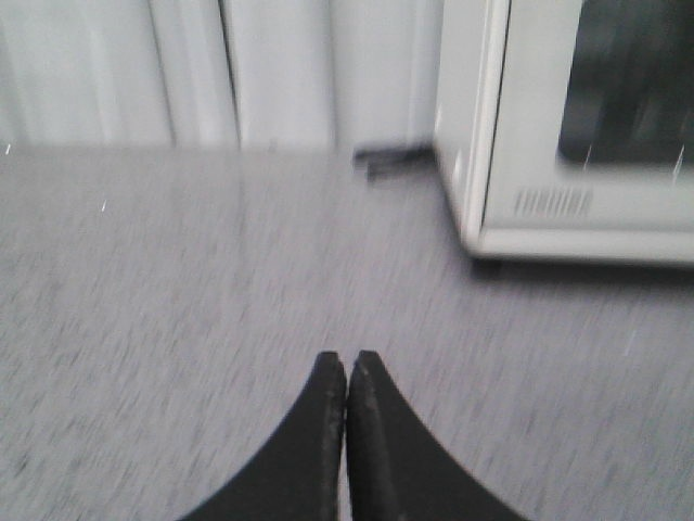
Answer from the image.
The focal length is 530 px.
[INFO] the point at [220, 422]-the point at [136, 320] closer to camera: The point at [220, 422].
[INFO] estimated depth of the point at [487, 316]: 289 millimeters.
[INFO] the point at [575, 410]/the point at [344, 457] farther from lens: The point at [575, 410].
[INFO] the point at [666, 236] depth: 278 millimeters.
[INFO] distance between the point at [220, 422] and the point at [575, 410]: 146 millimeters.
[INFO] the point at [328, 301] z-depth: 303 millimeters.
